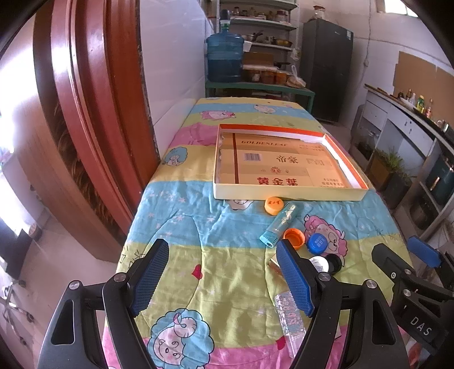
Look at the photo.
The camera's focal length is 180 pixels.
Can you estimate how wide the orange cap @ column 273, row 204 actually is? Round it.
3 cm
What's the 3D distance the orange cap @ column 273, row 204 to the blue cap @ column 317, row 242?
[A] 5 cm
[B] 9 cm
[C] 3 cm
[B] 9 cm
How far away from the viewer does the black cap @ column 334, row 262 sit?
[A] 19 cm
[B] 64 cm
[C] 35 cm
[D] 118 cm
[A] 19 cm
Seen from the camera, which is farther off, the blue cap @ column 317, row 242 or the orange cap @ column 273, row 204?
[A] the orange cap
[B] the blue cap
[A] the orange cap
